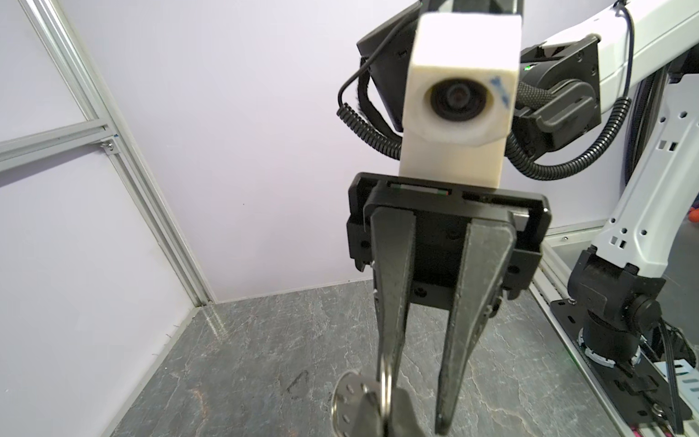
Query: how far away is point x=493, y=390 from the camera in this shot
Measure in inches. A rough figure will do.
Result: 15
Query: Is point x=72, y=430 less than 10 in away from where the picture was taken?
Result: no
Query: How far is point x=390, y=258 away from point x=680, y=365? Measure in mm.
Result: 497
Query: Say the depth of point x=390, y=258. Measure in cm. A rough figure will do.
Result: 13
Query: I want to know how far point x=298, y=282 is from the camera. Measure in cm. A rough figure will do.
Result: 76
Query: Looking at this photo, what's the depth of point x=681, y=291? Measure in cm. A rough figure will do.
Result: 44
